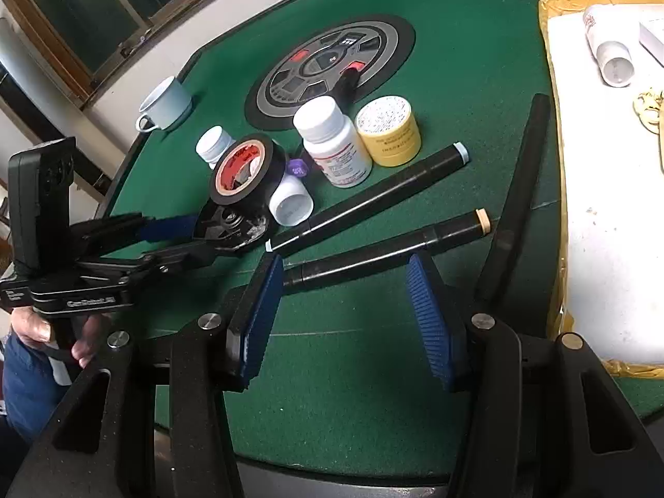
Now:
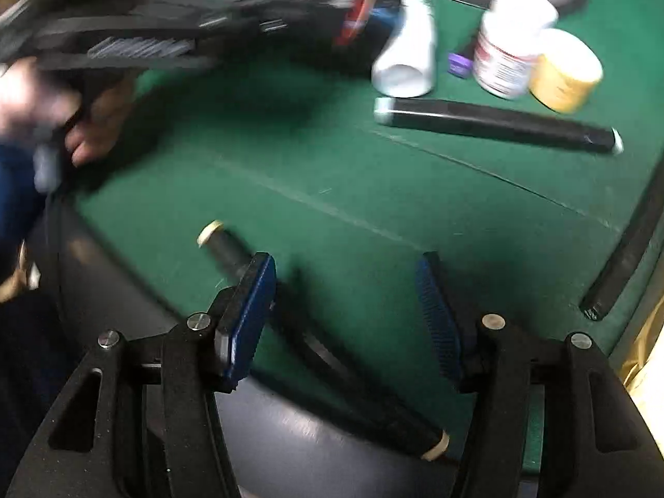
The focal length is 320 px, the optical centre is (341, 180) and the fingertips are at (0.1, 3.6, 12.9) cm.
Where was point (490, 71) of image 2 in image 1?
[330, 175]
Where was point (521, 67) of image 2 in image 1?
[342, 158]
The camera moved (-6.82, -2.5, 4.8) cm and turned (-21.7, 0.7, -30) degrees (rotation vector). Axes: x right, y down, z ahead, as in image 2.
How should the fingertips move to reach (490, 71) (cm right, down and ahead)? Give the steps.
In image 1: (330, 175)
Lens distortion: too large to triangulate
Depth ≈ 15.9 cm
Right of the camera ≈ 8.4 cm
Down from the camera ≈ -6.2 cm
From the fingertips = (right, down, depth) - fingertips = (8.4, -6.2, 15.9) - (0.1, 3.6, 12.9) = (8.3, -9.8, 3.0) cm
Between the fingers? no
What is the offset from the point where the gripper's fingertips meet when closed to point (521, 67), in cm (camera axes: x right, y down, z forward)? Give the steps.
In image 1: (342, 158)
Lens distortion: too large to triangulate
Depth ≈ 14.4 cm
Right of the camera ≈ 9.7 cm
Down from the camera ≈ -6.1 cm
From the fingertips = (right, down, depth) - fingertips = (9.7, -6.1, 14.4) - (0.1, 3.6, 12.9) = (9.6, -9.7, 1.5) cm
Between the fingers? no
